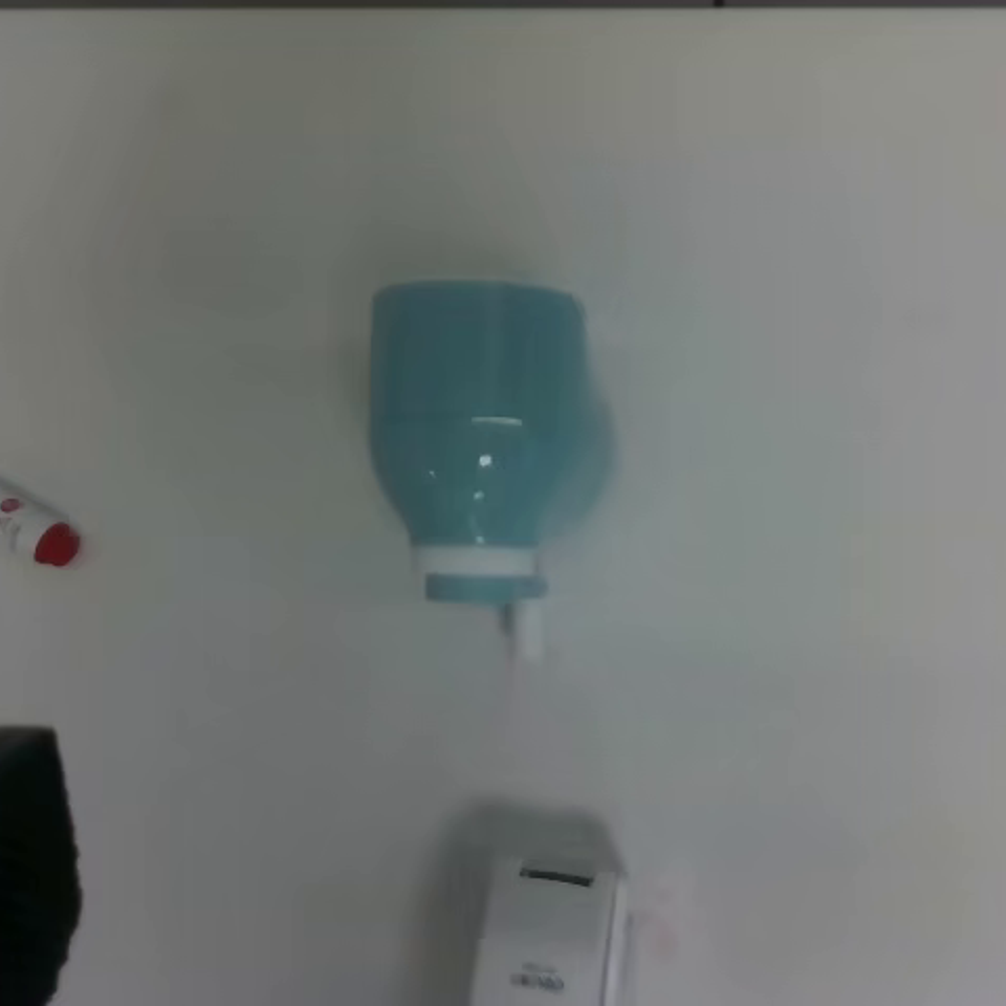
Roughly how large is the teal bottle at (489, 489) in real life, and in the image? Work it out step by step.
True span ≈ 8.8 cm
Edges: (489, 281), (489, 604)
Span in the image = 604 − 281 = 323 px
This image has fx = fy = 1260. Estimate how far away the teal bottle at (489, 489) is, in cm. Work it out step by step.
Depth = focal length × true span ÷ span in the image = 1260 × 8.8 ÷ 323 = 34.3 cm
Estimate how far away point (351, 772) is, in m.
0.423
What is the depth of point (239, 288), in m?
0.442
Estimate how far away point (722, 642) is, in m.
0.406
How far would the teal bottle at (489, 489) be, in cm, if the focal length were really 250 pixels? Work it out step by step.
Depth = focal length × true span ÷ span in the image = 250 × 8.8 ÷ 323 = 6.8 cm
